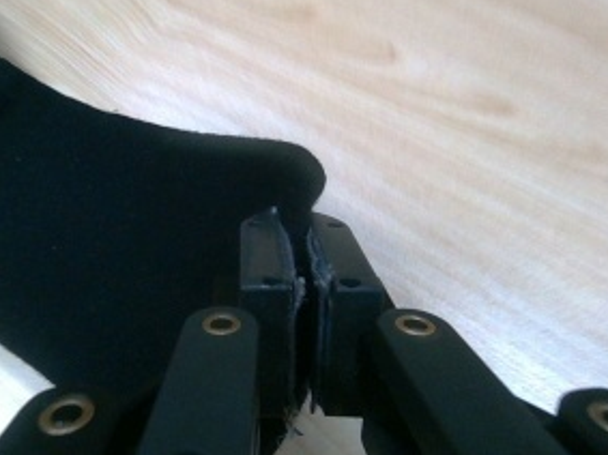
(1) the spot at (x=387, y=436) vs the spot at (x=443, y=280), which is further away
Solution: the spot at (x=443, y=280)
(2) Work out how far the spot at (x=284, y=348) is from the camera's viewpoint.
Solution: 7.8 cm
(3) Given the spot at (x=566, y=59) and the spot at (x=192, y=144), return the one closer to the camera.
Solution: the spot at (x=192, y=144)
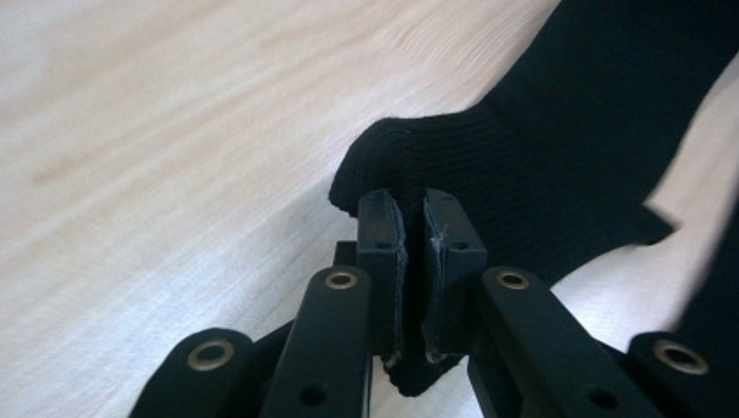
(4) the spot at (x=466, y=384) vs the spot at (x=201, y=40), which is further away
Solution: the spot at (x=201, y=40)
(5) Work out how far the spot at (x=262, y=307) is from the camera's viewpoint.
Solution: 13.8 cm
(6) Given the spot at (x=373, y=98) and the spot at (x=237, y=347), return the one closer to the camera.
Solution: the spot at (x=237, y=347)
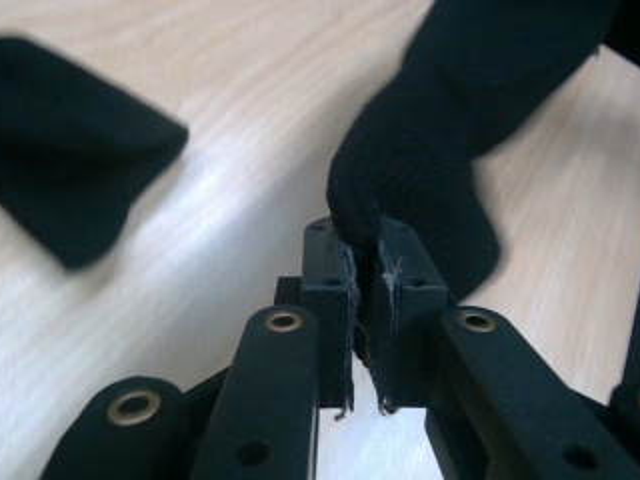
(7) the spot at (x=223, y=119) vs the spot at (x=157, y=125), which is further away
Solution: the spot at (x=223, y=119)
(8) Work out how far the spot at (x=119, y=145) is from the camera's viewpoint.
Solution: 16.6 cm
(9) Given the spot at (x=519, y=371) and the spot at (x=127, y=137), return the one closer to the camera.
Solution: the spot at (x=519, y=371)
